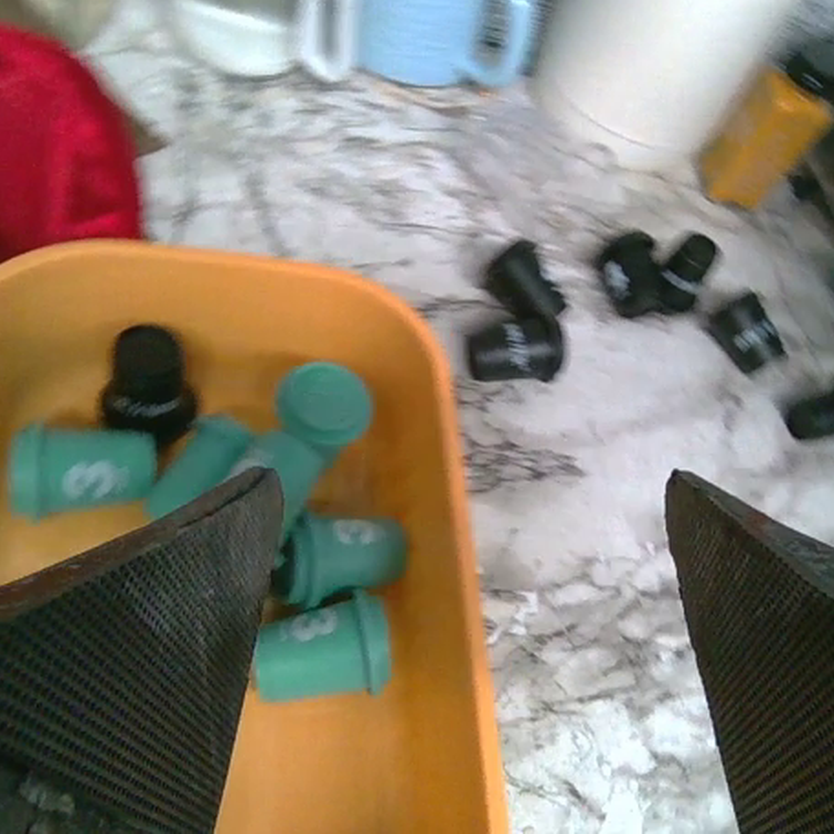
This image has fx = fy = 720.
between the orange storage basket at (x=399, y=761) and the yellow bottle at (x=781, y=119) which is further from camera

It would be the yellow bottle.

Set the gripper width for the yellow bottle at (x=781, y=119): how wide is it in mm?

I'd put it at 52 millimeters.

